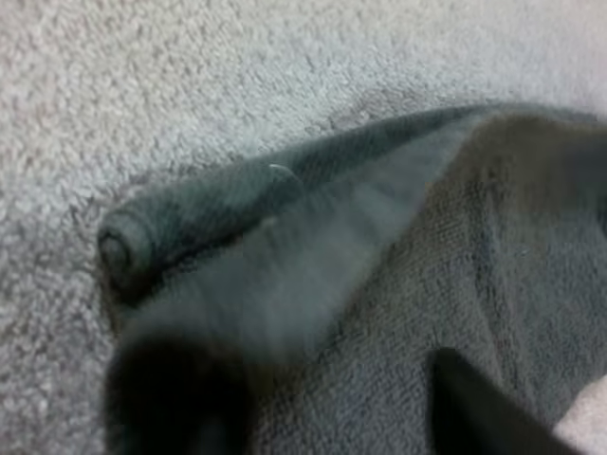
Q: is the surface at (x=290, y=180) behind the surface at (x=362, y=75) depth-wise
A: No
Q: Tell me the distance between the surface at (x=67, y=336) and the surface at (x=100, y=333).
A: 0.017 m
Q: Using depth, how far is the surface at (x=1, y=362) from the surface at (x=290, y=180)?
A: 0.059 m
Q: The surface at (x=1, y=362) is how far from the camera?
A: 0.097 m
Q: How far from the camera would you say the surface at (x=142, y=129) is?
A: 0.116 m
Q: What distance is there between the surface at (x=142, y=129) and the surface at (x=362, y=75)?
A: 0.077 m
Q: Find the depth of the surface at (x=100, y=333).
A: 0.092 m
